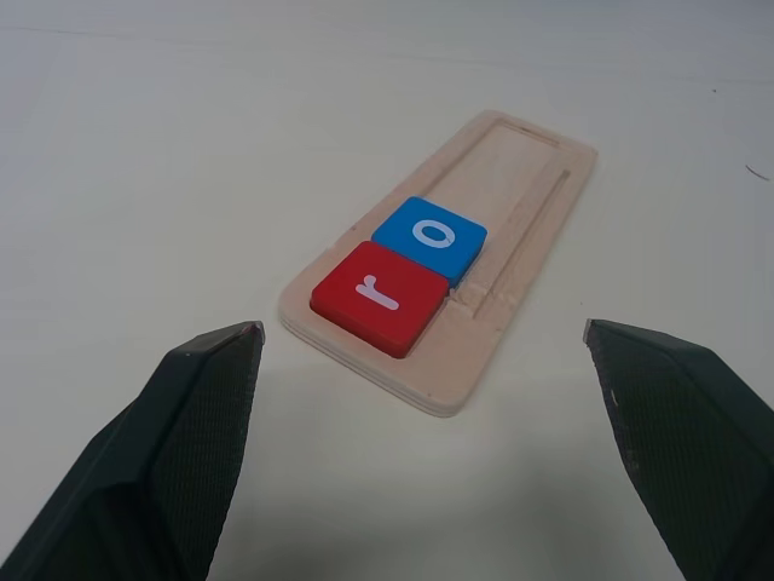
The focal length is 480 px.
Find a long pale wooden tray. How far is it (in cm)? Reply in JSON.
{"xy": [509, 174], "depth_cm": 19.5}
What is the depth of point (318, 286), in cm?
13.3
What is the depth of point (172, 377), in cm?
7.1
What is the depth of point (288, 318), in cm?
13.0
